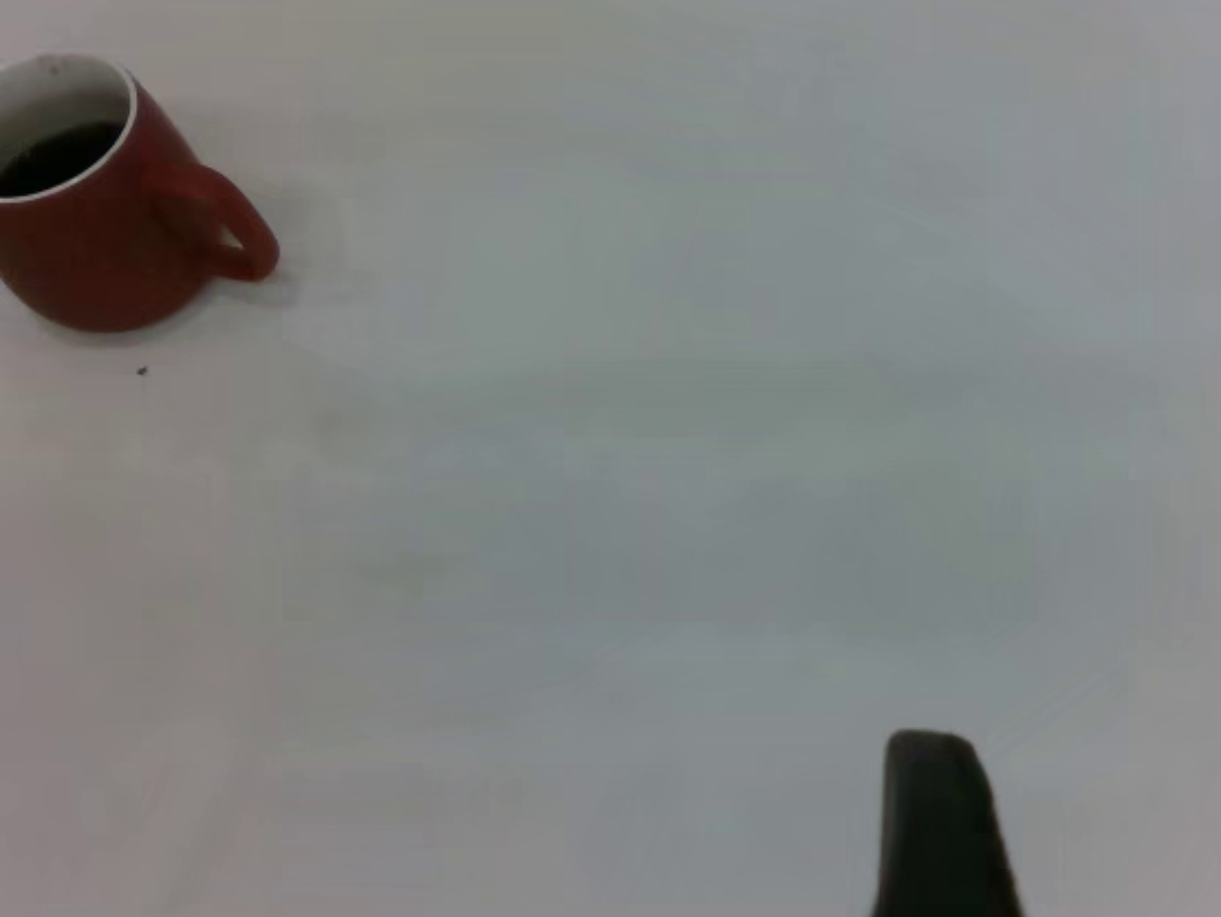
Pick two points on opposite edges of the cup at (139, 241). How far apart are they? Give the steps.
True span ≈ 10.2 cm
Endpoints: (139, 87), (139, 327)
Span in the image = 327 − 87 = 240 px
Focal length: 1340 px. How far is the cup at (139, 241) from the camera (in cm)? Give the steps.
Distance = focal length × true span ÷ span in the image = 1340 × 10.2 ÷ 240 = 56.9 cm
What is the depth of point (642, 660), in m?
0.50
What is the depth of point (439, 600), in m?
0.51
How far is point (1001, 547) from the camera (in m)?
0.52
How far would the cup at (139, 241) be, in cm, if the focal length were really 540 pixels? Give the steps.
Distance = focal length × true span ÷ span in the image = 540 × 10.2 ÷ 240 = 22.9 cm
